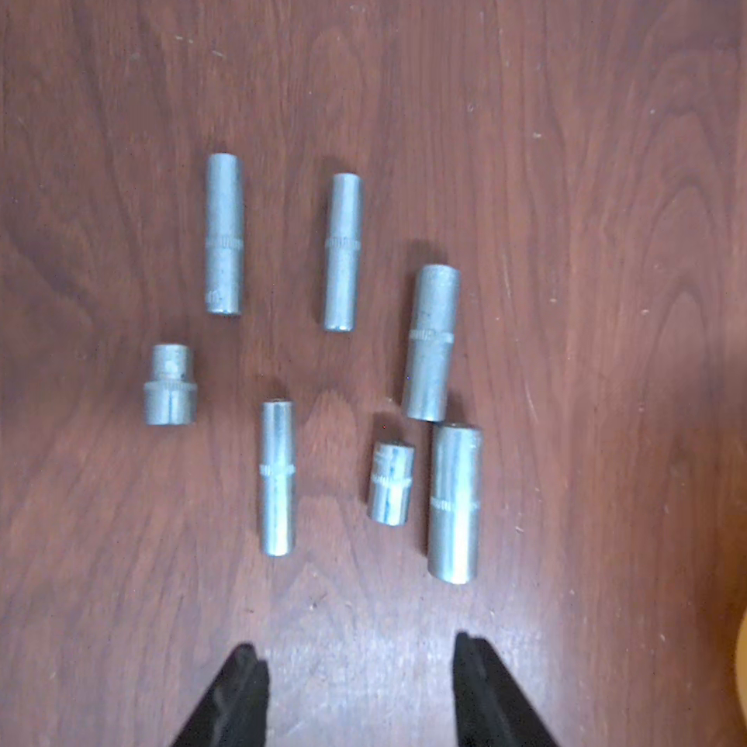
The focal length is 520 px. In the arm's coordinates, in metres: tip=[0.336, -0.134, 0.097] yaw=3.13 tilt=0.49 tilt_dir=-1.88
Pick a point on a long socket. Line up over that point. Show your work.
Long socket: at (276, 504)
Where the gripper would land: (330, 508)
Error right in the image ≈ -0.018 m
Error up in the image ≈ 0.004 m
Image right, in the arm's axes = (cos(yaw), sin(yaw)) = (cos(3.13), sin(3.13)) = (-1.000, 0.012)
Image up, in the arm's axes = (-sin(yaw), cos(yaw)) = (-0.012, -1.000)
Move = error right · image right + error up · image up = -0.018 · (-1.000, 0.012) + 0.004 · (-0.012, -1.000) = (0.018, -0.004) m
Target = tip + move = (0.336, -0.134) + (0.018, -0.004) = (0.354, -0.138) m
Length of the move = √(0.018² + (-0.004)²) = 0.018 m
Lined up already (within 0.02 m)? 0.018 < 0.02, so yes
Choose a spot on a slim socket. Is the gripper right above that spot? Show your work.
Slim socket: at (431, 336)
Where the gripper would land: (330, 508)
Error right in the image ≈ 0.032 m
Error up in the image ≈ 0.054 m
Image right, in the arm's axes = (cos(yaw), sin(yaw)) = (cos(3.13), sin(3.13)) = (-1.000, 0.012)
Image up, in the arm's axes = (-sin(yaw), cos(yaw)) = (-0.012, -1.000)
Move = error right · image right + error up · image up = 0.032 · (-1.000, 0.012) + 0.054 · (-0.012, -1.000) = (-0.033, -0.054) m
Target = tip + move = (0.336, -0.134) + (-0.033, -0.054) = (0.303, -0.188) m
Length of the move = √((-0.033)² + (-0.054)²) = 0.063 m
Lined up (within 0.02 m)? 0.063 ≥ 0.02, so no
